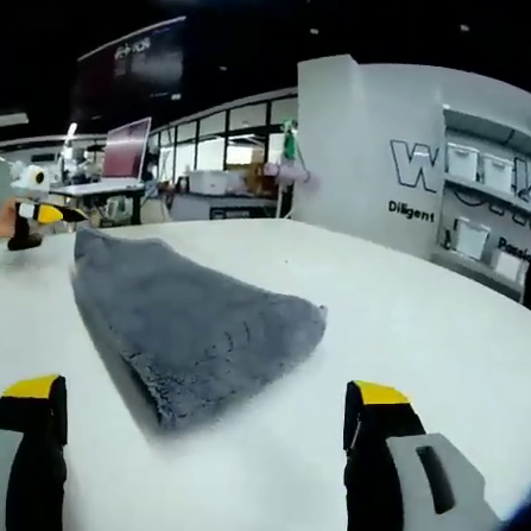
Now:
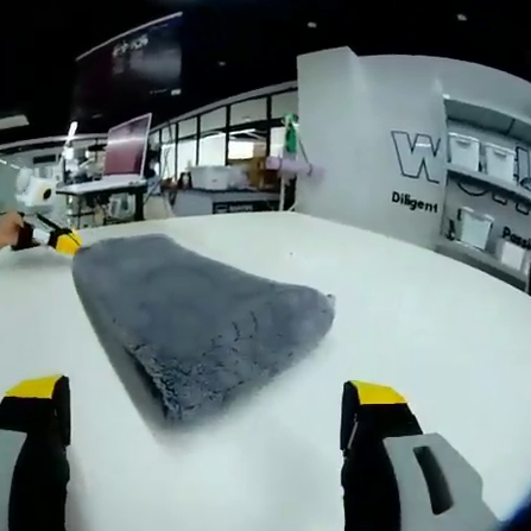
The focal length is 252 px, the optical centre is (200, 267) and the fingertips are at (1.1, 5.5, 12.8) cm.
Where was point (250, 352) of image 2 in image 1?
[242, 362]
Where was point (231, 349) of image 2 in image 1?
[224, 360]
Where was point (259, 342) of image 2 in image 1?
[251, 352]
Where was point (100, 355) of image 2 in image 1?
[95, 360]
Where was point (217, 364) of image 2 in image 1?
[210, 373]
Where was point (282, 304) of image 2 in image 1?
[274, 315]
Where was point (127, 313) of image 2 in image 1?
[123, 318]
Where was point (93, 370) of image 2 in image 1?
[88, 374]
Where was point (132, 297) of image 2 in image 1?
[128, 303]
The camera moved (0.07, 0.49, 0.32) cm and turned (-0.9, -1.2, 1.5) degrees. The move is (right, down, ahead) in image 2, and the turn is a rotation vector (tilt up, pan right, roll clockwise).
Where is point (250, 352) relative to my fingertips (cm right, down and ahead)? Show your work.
Same point in image 1: (242, 362)
Lens distortion: small
With the camera's turn undone = (242, 362) rotated by (0.9, 1.2, -1.5) degrees = (250, 357)
Shift in y = 357 − 352 = 5 px, too small to triangulate
Depth ≈ 15.3 cm
Right of the camera ≈ 3.2 cm
Down from the camera ≈ 5.4 cm
Offset = (right, down, depth) − fingertips = (3.2, 5.4, 15.3) − (1.1, 5.5, 12.8) = (2.1, -0.1, 2.5) cm
Between the fingers? no
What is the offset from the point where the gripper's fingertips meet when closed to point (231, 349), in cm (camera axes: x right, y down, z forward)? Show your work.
Same point in image 1: (224, 360)
Lens distortion: small
With the camera's turn undone = (224, 360) rotated by (0.9, 1.2, -1.5) degrees = (232, 355)
Shift in y = 355 − 349 = 6 px, too small to triangulate
Depth ≈ 15.0 cm
Right of the camera ≈ 1.9 cm
Down from the camera ≈ 5.1 cm
Offset = (right, down, depth) − fingertips = (1.9, 5.1, 15.0) − (1.1, 5.5, 12.8) = (0.8, -0.4, 2.2) cm
Between the fingers? no
